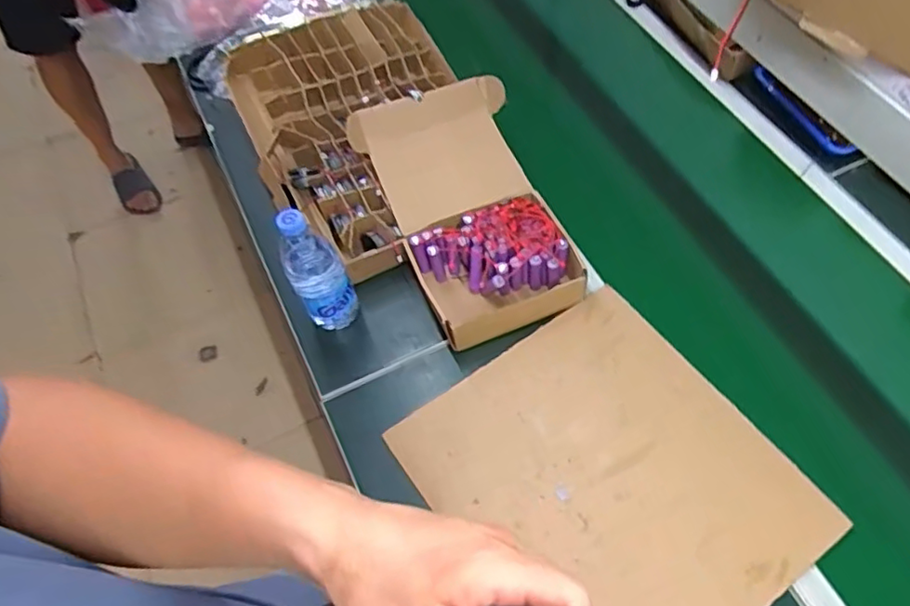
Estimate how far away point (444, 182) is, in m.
0.85
